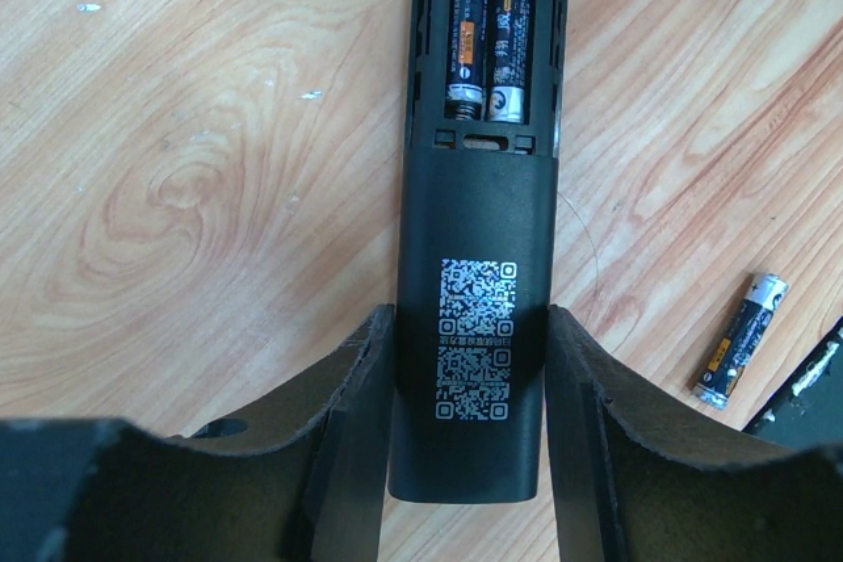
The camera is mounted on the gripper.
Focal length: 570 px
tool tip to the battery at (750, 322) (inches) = 3.2
